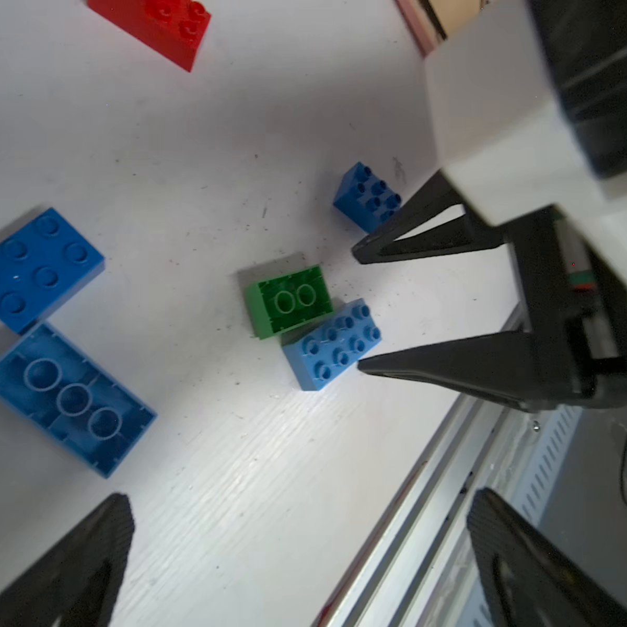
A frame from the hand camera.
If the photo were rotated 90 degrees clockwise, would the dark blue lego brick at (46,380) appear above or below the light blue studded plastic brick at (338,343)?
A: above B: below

A: above

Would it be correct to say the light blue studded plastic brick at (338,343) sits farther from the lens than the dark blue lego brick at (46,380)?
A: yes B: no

A: yes

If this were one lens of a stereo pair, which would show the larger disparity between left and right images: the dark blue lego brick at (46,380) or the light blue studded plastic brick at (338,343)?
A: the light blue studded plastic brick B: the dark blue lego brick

B: the dark blue lego brick

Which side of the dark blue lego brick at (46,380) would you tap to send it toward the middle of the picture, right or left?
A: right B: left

B: left

